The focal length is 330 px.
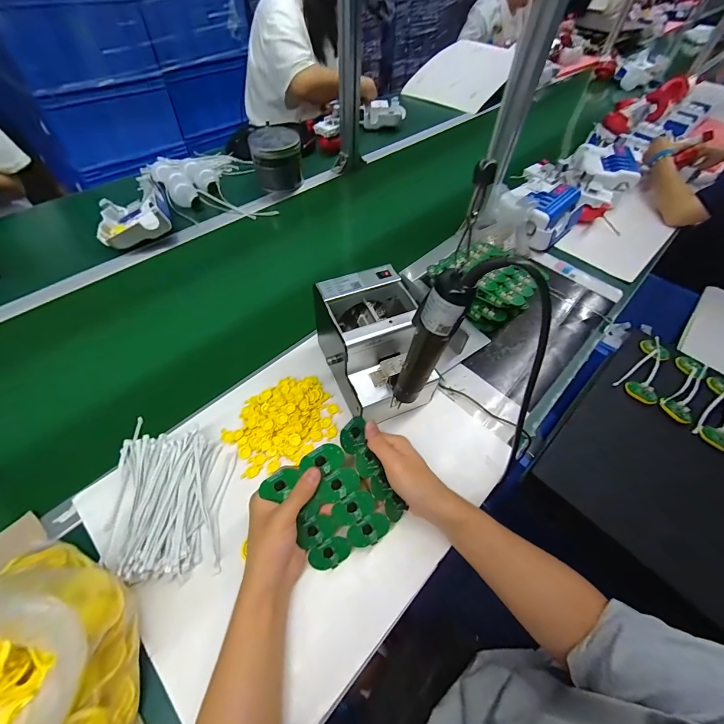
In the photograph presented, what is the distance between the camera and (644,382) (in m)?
0.646

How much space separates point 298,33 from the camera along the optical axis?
957mm

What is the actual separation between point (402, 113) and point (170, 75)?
3.906ft

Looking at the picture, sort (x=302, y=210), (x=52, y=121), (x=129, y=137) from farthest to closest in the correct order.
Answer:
(x=129, y=137) > (x=52, y=121) > (x=302, y=210)

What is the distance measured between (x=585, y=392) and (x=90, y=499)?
0.870m

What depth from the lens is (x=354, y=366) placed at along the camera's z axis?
45.7 centimetres

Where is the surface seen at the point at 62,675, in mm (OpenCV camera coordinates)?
(-229, 240, 254)

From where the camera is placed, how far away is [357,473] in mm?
385

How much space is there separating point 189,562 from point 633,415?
792 millimetres

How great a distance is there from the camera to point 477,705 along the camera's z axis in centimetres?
38.6

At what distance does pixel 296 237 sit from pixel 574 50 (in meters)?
1.640

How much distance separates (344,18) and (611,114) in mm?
878

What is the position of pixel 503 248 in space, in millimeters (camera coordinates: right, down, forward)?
(290, -233, 681)

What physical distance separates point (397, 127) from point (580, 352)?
0.998 metres

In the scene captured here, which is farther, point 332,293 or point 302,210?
point 302,210

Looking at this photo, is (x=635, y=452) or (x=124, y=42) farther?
(x=124, y=42)

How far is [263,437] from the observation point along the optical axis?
0.476 m

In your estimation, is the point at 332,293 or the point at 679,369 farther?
the point at 679,369

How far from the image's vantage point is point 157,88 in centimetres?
150.9

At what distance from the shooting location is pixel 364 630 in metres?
0.379

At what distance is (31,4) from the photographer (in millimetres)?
1151

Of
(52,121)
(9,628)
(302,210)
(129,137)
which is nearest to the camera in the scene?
(9,628)

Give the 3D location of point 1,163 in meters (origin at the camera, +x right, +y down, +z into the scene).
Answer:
(-0.932, -0.512, 0.858)
